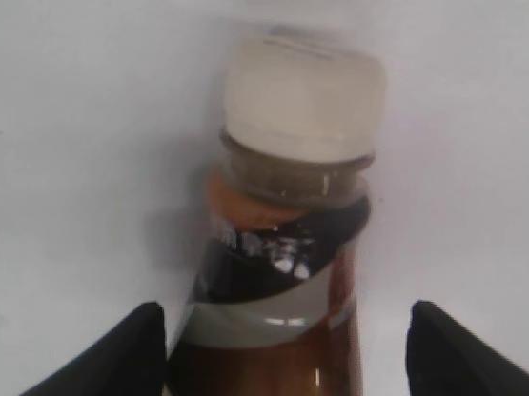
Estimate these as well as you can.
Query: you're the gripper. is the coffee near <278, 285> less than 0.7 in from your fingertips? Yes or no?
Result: no
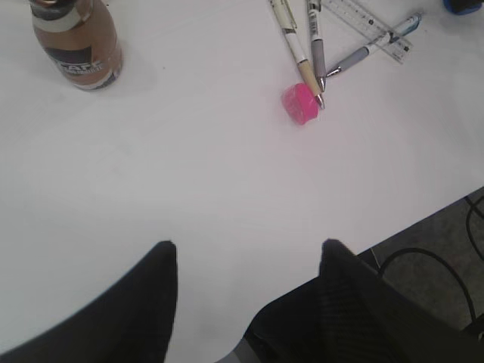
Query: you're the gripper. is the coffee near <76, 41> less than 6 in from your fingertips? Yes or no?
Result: no
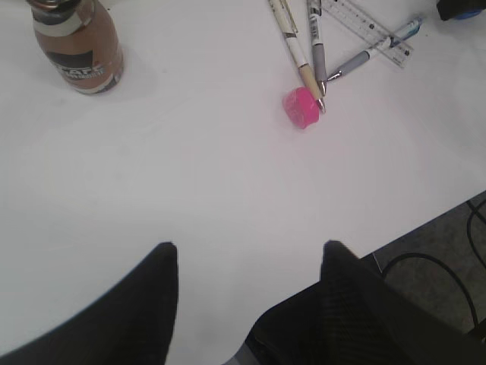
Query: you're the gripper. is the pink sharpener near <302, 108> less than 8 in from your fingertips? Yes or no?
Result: no
